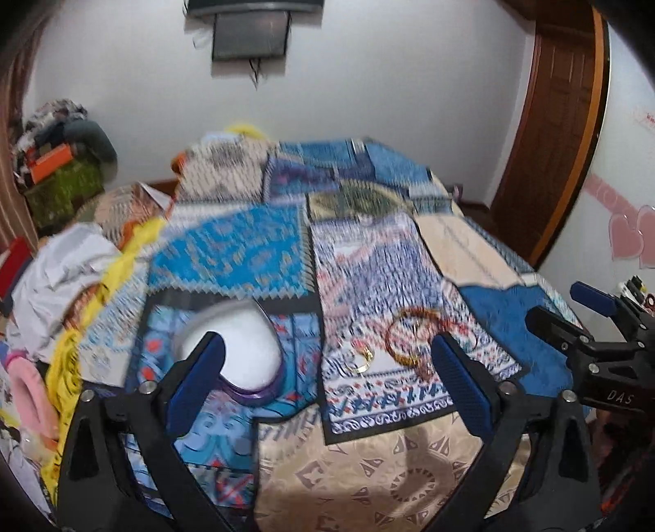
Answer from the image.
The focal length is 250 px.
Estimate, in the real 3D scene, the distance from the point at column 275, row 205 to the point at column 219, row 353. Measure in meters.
0.417 m
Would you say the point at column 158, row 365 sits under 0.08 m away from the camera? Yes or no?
no
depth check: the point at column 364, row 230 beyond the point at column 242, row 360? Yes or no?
yes
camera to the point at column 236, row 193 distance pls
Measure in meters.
0.545 m
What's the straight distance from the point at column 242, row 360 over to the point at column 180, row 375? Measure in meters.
0.125 m
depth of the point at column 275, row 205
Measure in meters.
0.486 m
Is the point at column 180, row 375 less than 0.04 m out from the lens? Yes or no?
no
